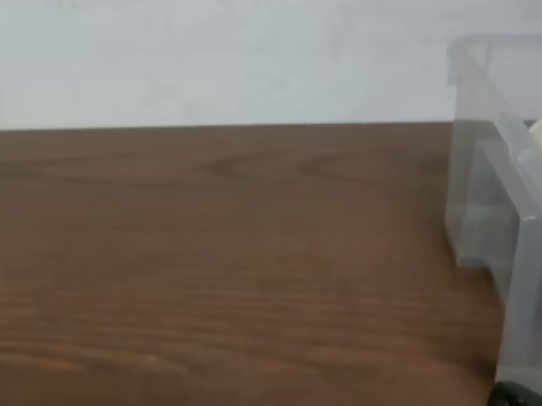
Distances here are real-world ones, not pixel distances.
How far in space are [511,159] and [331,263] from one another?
0.173 metres

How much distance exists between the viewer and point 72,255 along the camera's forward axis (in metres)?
0.409

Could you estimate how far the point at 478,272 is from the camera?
0.405 meters

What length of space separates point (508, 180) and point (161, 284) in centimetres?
22.1

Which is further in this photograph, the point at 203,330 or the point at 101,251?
the point at 101,251

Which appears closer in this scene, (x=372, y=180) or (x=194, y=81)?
(x=372, y=180)

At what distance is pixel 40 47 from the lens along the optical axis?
0.560 m

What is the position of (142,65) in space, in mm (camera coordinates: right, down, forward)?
(-134, -142, 576)

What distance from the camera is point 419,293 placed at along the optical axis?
38.5 cm

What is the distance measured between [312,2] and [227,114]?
14.1 cm

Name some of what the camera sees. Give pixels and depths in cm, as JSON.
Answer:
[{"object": "white wall", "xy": [159, 6], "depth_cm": 54.7}]

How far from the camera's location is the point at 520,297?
0.288 meters

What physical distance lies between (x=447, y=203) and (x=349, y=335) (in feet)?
0.503

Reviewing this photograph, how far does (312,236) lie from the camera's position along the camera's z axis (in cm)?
44.1

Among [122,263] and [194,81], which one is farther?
[194,81]

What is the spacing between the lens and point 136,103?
597mm

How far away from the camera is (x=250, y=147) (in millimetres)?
571

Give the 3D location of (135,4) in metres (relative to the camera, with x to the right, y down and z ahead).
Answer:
(-0.134, -0.194, 0.544)
